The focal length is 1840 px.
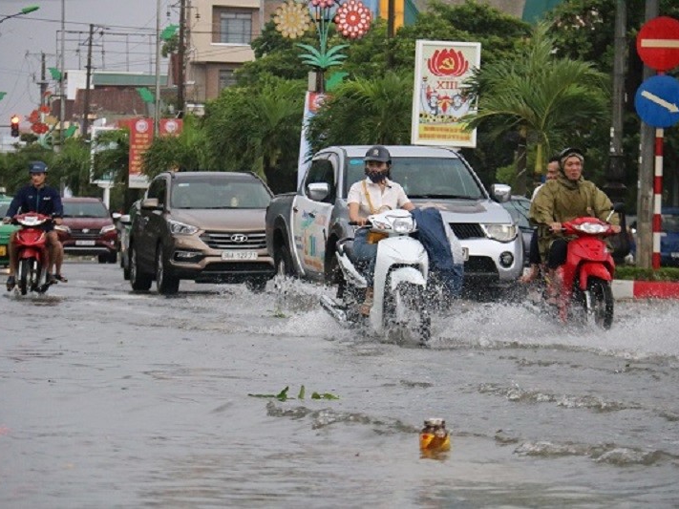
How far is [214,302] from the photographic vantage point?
22.2 meters

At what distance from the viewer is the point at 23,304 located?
20899 mm

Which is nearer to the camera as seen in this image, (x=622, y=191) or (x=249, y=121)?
(x=622, y=191)

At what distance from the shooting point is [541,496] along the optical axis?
23.5ft

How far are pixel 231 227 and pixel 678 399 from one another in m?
14.3

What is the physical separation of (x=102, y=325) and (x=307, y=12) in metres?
43.0

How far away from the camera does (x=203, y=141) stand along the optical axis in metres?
57.8

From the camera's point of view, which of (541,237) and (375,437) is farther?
(541,237)

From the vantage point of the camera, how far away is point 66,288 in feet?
83.6

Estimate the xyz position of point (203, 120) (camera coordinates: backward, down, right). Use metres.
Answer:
(-60.94, -4.42, -4.48)

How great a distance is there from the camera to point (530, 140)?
104ft

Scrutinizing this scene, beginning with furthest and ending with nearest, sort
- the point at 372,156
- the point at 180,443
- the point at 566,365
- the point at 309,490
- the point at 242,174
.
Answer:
1. the point at 242,174
2. the point at 372,156
3. the point at 566,365
4. the point at 180,443
5. the point at 309,490

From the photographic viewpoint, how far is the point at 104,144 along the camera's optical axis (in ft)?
252

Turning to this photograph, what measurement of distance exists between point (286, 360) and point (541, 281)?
3.79 meters

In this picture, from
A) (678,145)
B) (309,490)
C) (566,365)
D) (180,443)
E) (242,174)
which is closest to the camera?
(309,490)

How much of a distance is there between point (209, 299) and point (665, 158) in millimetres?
25938

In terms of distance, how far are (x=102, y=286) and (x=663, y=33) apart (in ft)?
29.1

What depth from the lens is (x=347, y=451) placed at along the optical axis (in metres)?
8.46

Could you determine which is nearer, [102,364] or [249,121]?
[102,364]

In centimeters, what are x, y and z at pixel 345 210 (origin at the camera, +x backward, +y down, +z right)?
(-1859, -44, 6)

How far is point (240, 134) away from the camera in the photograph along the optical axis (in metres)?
46.5

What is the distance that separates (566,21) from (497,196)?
89.6 ft

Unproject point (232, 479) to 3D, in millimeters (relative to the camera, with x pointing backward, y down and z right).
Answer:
(-7611, 931, -442)
